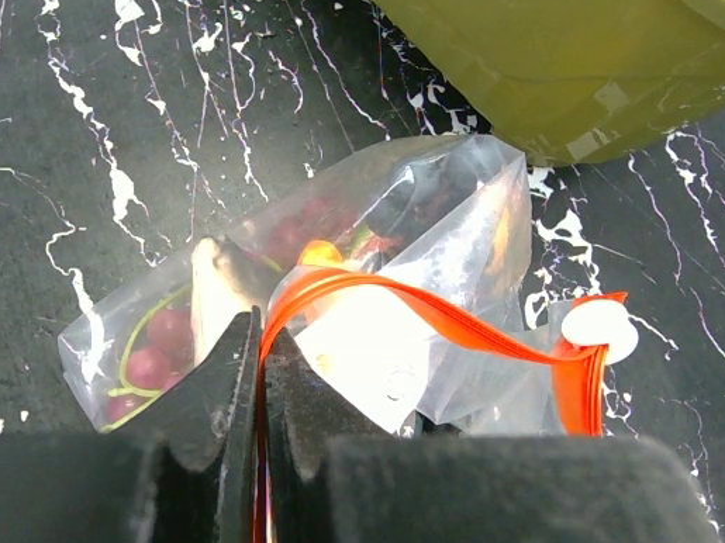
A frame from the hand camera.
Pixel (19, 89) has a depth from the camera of 29.5 centimetres.
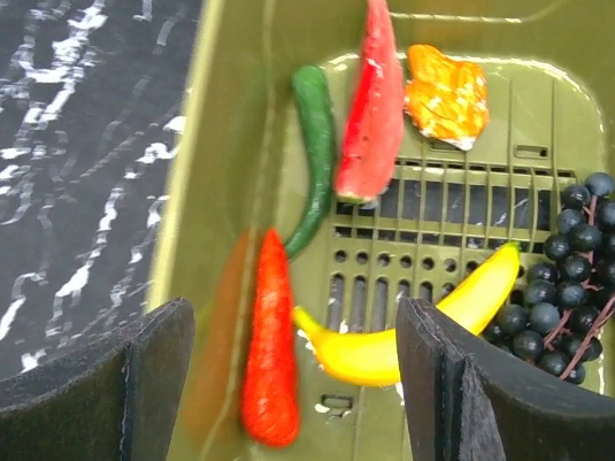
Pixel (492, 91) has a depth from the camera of 38.3 centimetres.
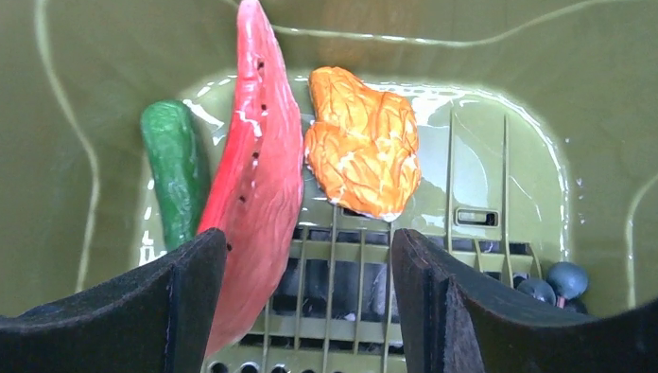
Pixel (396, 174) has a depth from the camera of 21.0 centimetres.
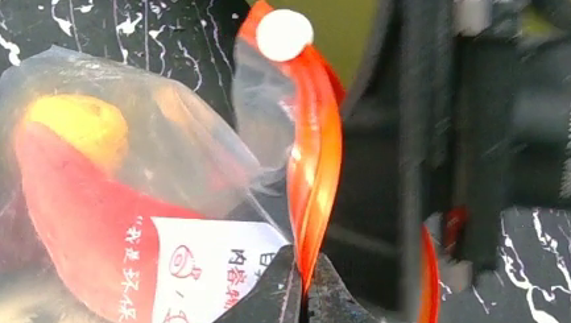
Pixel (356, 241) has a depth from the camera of 17.2 centimetres.
